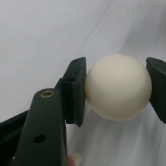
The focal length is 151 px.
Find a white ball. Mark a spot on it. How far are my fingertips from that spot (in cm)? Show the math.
Where the fingertips would meet: pixel (112, 76), depth: about 10.8 cm
White ball: pixel (118, 86), depth: about 6.9 cm
Ahead = object depth - fingertip depth = 6.9 - 10.8 = -3.9 cm
Right of the fingertips: about 0.1 cm
Down from the fingertips: about 0.6 cm
Distance = sqrt(ahead^2 + right^2 + down^2) = sqrt((-3.9)^2 + 0.1^2 + 0.6^2) = 3.9 cm
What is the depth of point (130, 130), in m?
0.12
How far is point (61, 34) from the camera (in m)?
0.15
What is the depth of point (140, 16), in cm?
18.1
